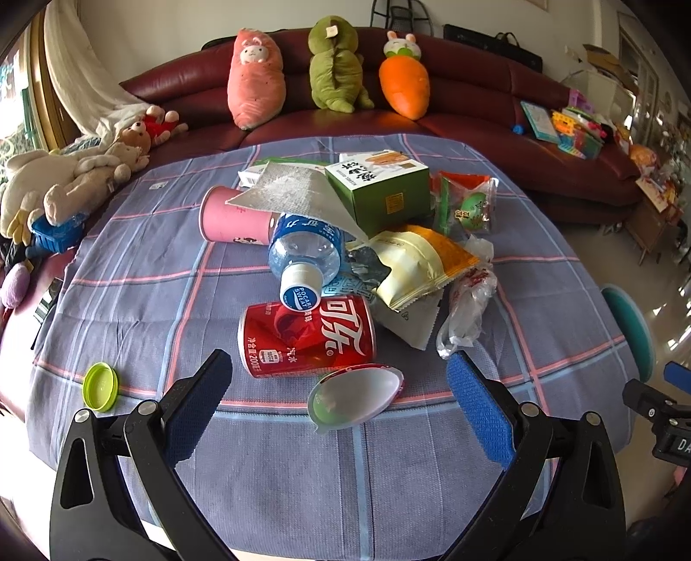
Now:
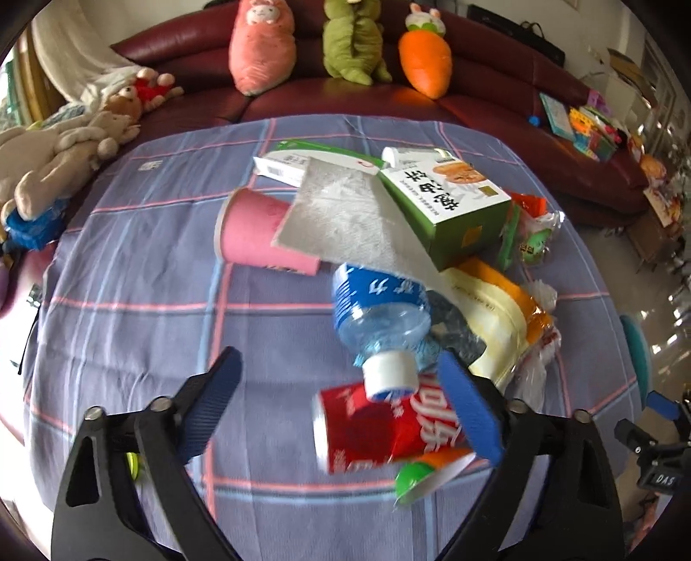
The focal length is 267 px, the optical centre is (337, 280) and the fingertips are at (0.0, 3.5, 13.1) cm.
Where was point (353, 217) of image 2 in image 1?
[288, 191]
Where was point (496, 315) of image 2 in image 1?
[403, 248]
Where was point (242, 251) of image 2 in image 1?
[217, 227]
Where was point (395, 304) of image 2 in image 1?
[301, 232]
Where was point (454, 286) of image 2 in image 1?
[377, 239]
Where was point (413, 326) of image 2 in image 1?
[318, 251]
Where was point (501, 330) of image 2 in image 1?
[407, 258]
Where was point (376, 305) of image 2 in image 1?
[287, 234]
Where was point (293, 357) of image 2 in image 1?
[248, 301]
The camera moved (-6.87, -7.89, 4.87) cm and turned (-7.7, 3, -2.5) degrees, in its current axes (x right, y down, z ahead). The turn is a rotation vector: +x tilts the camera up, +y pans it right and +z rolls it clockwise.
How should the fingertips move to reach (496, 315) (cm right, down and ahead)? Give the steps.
In image 1: (403, 248)
Lens distortion: too large to triangulate
Depth ~ 16.8 cm
Right of the camera ~ 11.5 cm
Down from the camera ~ 2.5 cm
Offset = (right, down, depth) - fingertips = (11.5, 2.5, 16.8) - (0.0, 3.5, 13.1) = (11.5, -1.0, 3.7) cm
Is that point where the fingertips would close? no
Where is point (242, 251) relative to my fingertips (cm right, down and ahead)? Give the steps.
In image 1: (217, 227)
Lens distortion: too large to triangulate
Depth ~ 21.3 cm
Right of the camera ~ -8.0 cm
Down from the camera ~ -2.5 cm
Offset = (right, down, depth) - fingertips = (-8.0, -2.5, 21.3) - (0.0, 3.5, 13.1) = (-8.0, -6.0, 8.2) cm
Is that point where the fingertips would close? no
